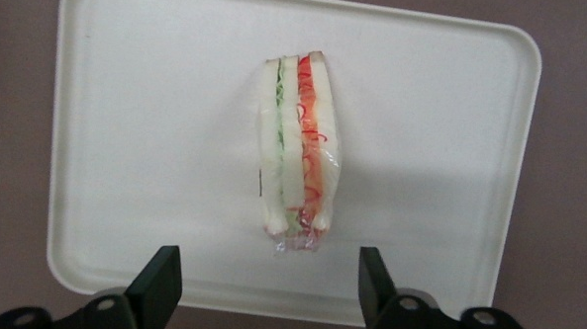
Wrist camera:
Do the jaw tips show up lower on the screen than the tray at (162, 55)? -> Yes.
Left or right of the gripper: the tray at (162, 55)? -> Left.
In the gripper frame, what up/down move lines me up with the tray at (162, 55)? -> Up by 9.1 centimeters.
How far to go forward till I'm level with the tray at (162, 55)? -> Around 16.0 centimeters.
